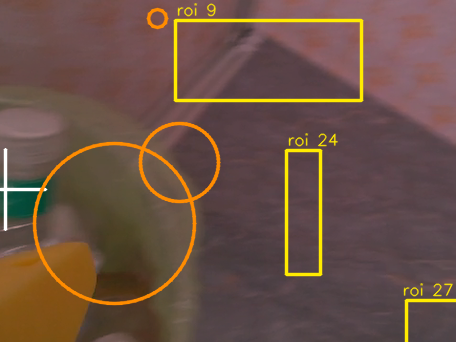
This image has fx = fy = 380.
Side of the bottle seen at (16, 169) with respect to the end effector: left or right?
left
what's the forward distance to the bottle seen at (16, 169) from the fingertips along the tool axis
11 centimetres
